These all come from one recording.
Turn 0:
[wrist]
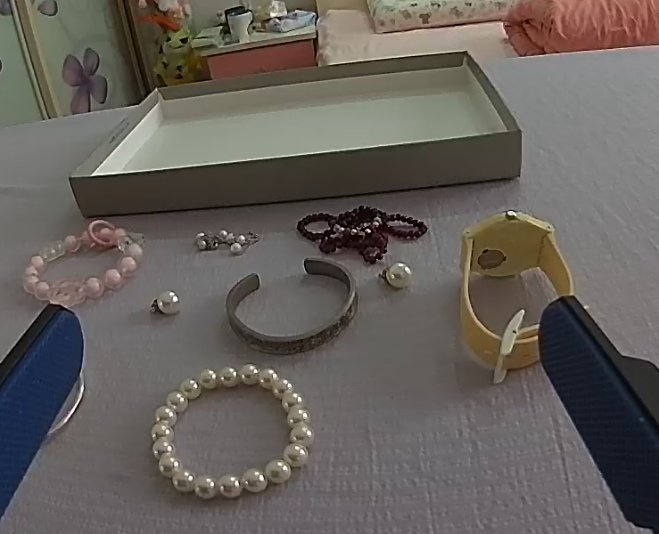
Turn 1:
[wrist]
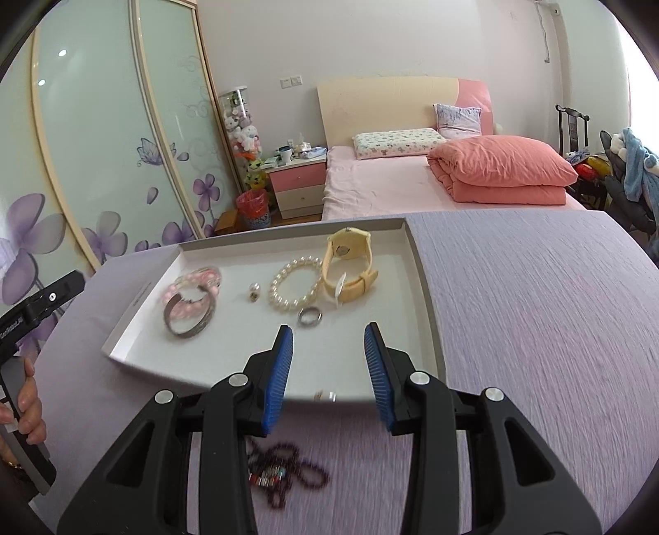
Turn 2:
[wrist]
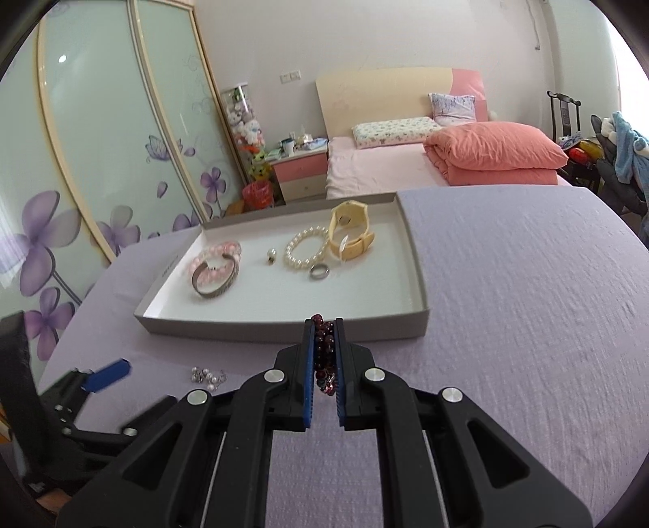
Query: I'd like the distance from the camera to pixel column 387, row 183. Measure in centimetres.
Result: 111.8
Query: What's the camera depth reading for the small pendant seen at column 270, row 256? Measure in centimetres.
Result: 31.3
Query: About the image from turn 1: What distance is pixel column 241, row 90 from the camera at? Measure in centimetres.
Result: 158.7
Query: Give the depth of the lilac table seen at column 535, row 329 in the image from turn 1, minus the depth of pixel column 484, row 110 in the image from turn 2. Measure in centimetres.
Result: -138.5
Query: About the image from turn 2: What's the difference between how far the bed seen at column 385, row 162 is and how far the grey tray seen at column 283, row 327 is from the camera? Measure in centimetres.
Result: 113.6
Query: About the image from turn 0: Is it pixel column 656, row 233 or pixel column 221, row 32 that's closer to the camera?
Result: pixel column 656, row 233
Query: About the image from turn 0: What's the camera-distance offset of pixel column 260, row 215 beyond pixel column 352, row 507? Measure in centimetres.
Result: 17.8
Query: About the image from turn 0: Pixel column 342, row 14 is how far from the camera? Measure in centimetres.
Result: 211.5
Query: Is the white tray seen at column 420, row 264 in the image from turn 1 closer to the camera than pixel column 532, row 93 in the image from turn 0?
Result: yep
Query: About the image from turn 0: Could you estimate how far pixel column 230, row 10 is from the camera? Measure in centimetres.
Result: 213.1
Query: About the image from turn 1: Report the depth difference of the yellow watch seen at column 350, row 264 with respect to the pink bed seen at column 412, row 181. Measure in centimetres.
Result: -91.9
